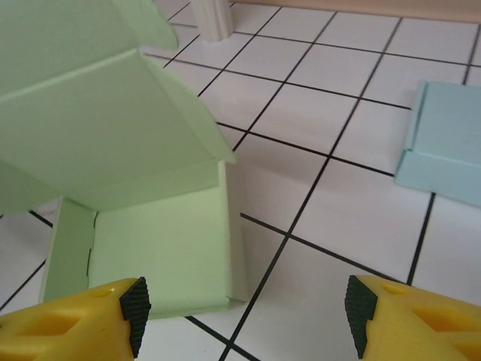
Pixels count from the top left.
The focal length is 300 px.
**Would a 6 cm forward shift leave the gripper's fingertips beyond the paper box at (102,131)? Write 1 for yes and 0 for no.**
0

**If the goal is to move the gripper away from the small light blue box at (440,162), is the correct sideways direction left or right?**
Left

**Should the gripper go up or down in the frame to retreat from the paper box at (102,131)?**
Down

**Taking the paper box at (102,131) as the fixed target, in which direction, right or left, must the small light blue box at (440,162) travel within the frame?**
Left

